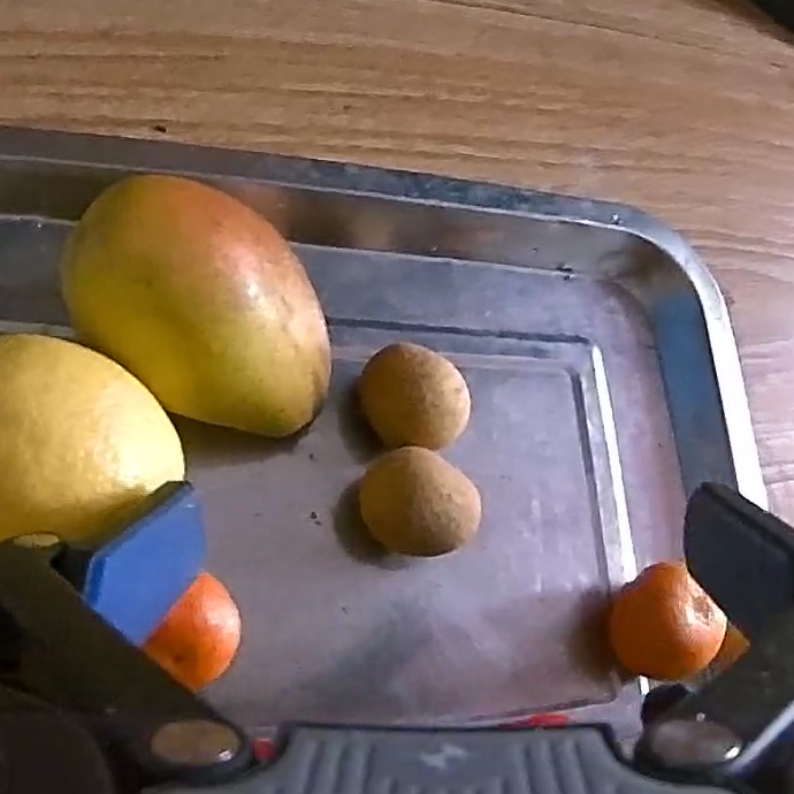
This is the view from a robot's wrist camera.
**If this photo were flipped vertically, which side would the mango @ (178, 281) be on, left or right?
A. right
B. left**
B.

**If you were aiming the camera, would you swing it right or left to put the mango dead centre?
A. right
B. left**
B.

**A lid slides in horizontally and hides the lemon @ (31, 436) only after hiding the small brown fruit @ (421, 504). From which side of the image does it enter: right or left?
A. left
B. right**
B.

**From the camera, which is not to the right of the other, the lemon or the small brown fruit @ (421, 504)?
A. the lemon
B. the small brown fruit**
A.

